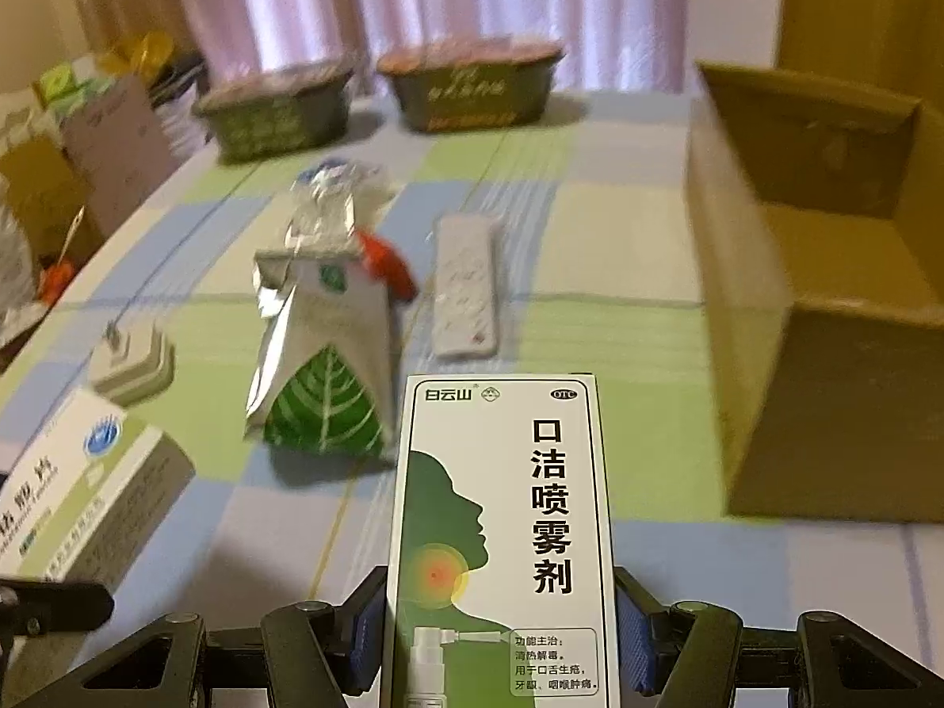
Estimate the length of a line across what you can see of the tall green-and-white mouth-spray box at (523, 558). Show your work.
True size ≈ 5.0 cm
Endpoints: (390, 558), (611, 558)
Apparent size = 611 − 390 = 221 px
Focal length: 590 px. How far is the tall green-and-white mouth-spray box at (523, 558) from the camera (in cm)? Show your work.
Depth = focal length × true size / apparent size = 590 × 5.0 / 221 = 13.3 cm
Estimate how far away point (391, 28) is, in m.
1.297
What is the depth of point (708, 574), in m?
0.257
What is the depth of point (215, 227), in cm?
52.0
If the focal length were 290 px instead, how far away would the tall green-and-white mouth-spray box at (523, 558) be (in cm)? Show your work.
Depth = focal length × true size / apparent size = 290 × 5.0 / 221 = 6.6 cm
